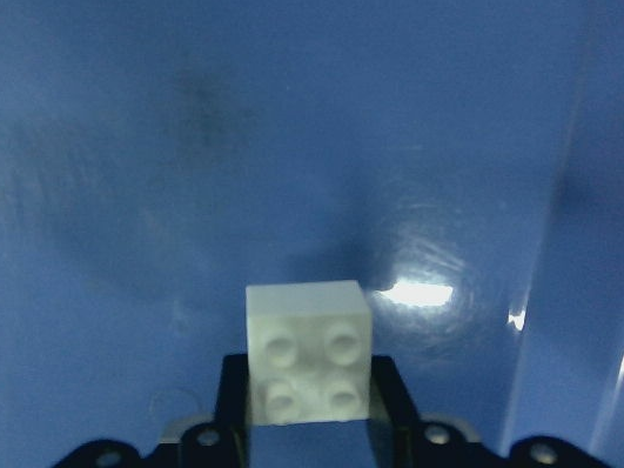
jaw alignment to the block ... 0.2 centimetres left, then 2.2 centimetres up
